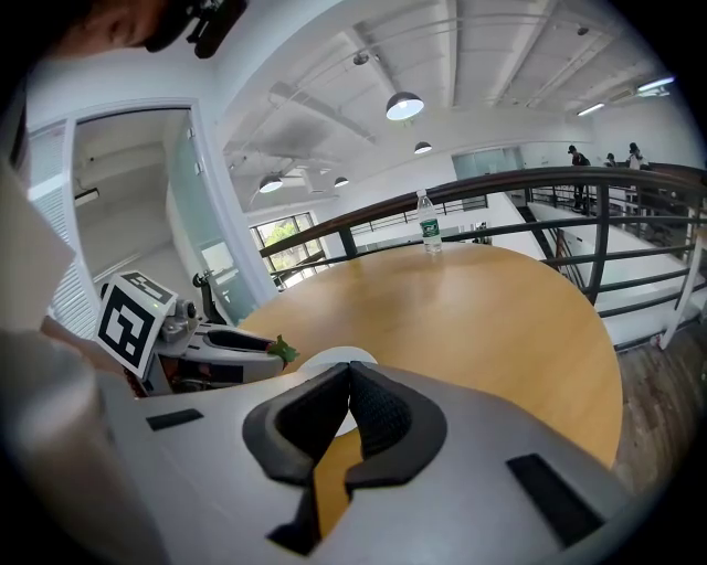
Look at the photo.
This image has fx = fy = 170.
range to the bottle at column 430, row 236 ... 2 ft.
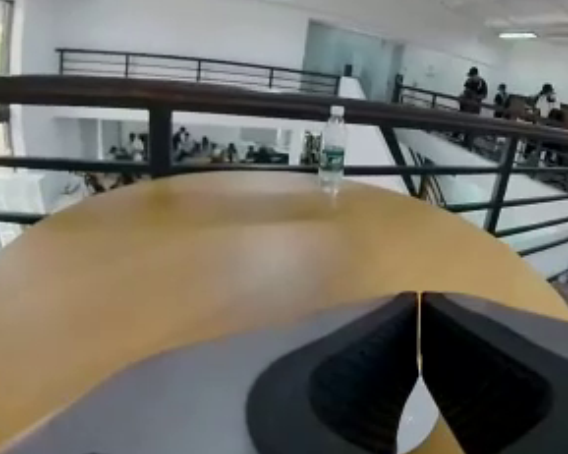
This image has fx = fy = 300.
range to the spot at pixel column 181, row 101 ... 3 ft.
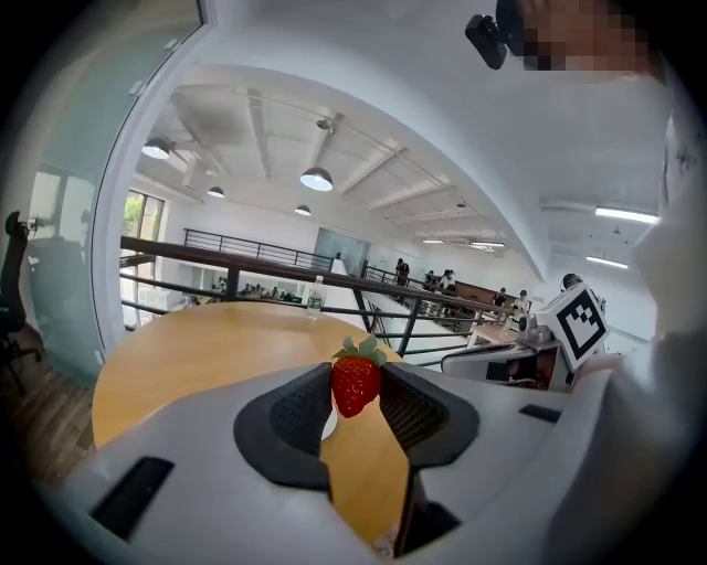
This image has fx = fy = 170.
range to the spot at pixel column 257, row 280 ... 18 ft.
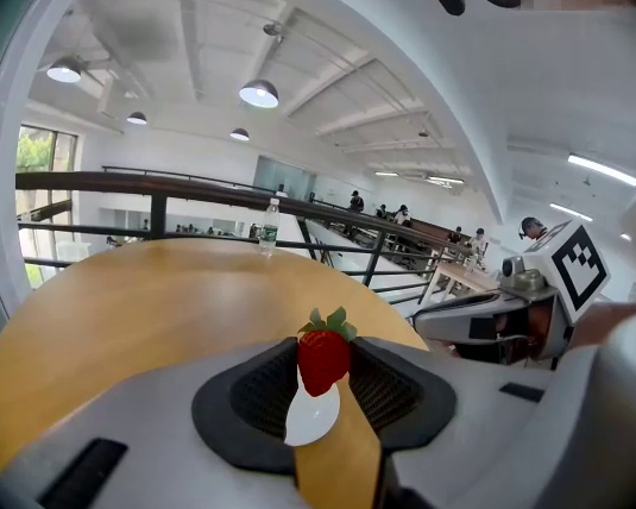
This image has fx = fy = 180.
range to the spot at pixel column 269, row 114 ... 16 ft.
